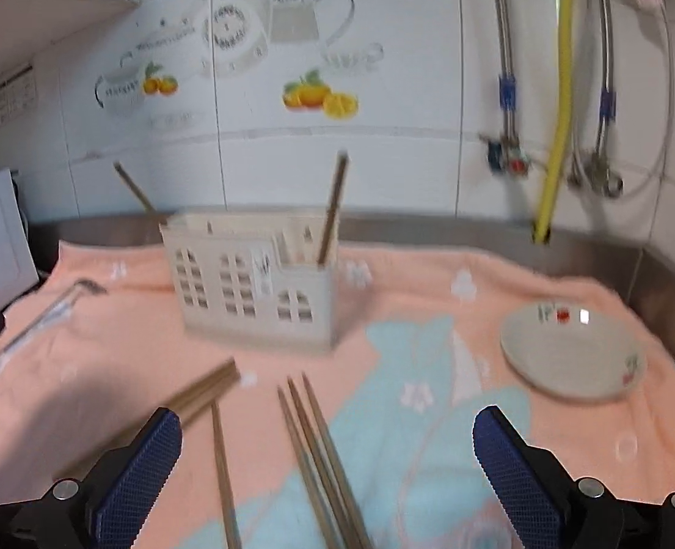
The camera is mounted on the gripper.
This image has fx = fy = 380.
Estimate the true distance between the point at (x=137, y=293) and the point at (x=269, y=361). -> Close to 281 mm.
Estimate the true distance between the point at (x=215, y=178) and the point at (x=308, y=246). -> Close to 218 mm.
Estimate the true distance between the point at (x=217, y=428) and the point at (x=597, y=60). -> Close to 605 mm.
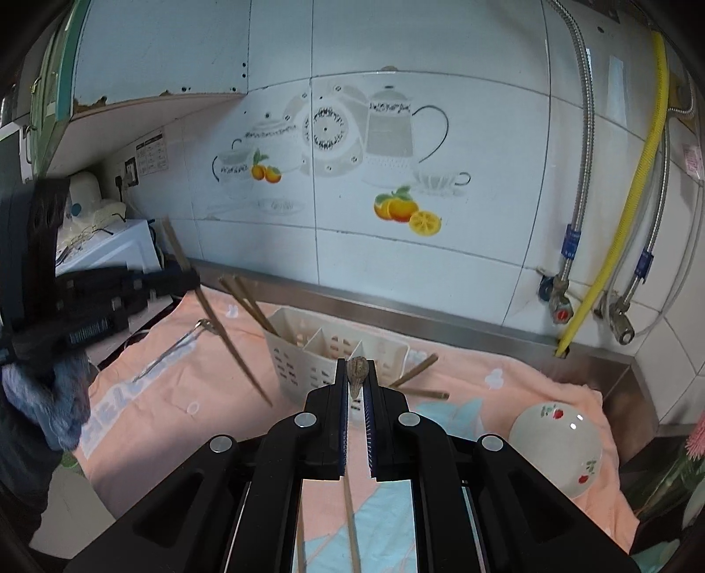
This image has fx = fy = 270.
Estimate the true distance between the point at (x=280, y=415) and the point at (x=227, y=269). -> Close to 341 mm.
Estimate the true distance between the point at (x=343, y=296) and the point at (x=320, y=442). -> Close to 400 mm.
Estimate the true distance between the point at (x=145, y=324) and the point at (x=281, y=89). -> Close to 615 mm.
